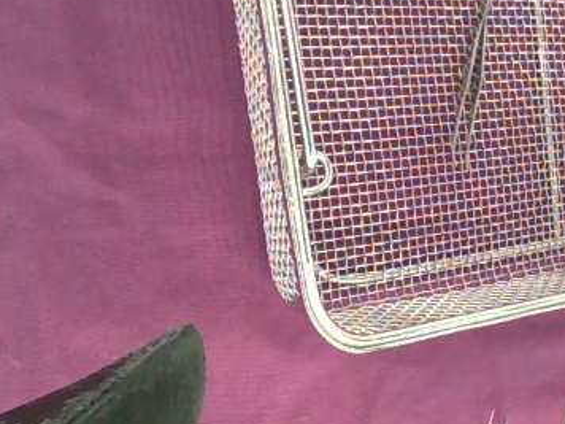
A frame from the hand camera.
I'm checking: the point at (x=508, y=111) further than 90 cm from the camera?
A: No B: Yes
A
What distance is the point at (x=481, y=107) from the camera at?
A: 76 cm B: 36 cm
B
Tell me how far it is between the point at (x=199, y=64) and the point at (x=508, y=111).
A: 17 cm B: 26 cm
A
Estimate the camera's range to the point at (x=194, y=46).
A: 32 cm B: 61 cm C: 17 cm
A
